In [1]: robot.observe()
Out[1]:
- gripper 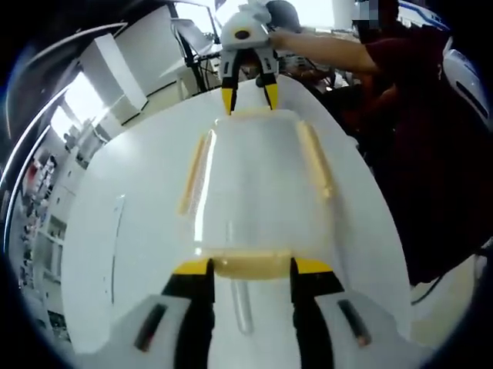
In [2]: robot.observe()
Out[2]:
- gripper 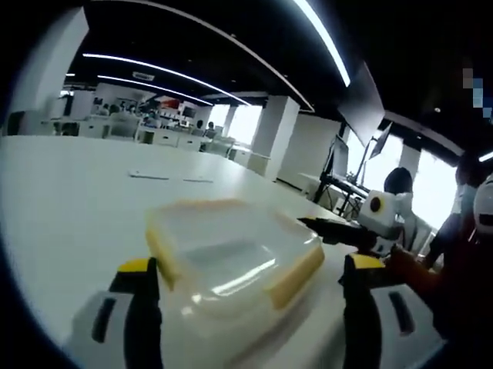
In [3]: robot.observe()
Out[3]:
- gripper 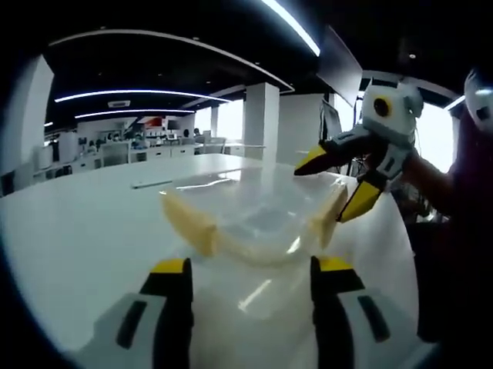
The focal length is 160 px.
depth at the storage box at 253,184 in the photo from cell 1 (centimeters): 20.6
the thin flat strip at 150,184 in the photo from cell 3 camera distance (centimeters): 40.5
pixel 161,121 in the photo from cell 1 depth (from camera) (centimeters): 54.1
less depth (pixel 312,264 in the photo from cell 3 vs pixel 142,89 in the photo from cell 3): pixel 312,264 in the photo from cell 3
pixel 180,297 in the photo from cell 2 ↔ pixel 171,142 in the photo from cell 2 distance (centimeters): 250.6
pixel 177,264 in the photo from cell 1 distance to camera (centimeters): 23.3
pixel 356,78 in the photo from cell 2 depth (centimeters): 57.0
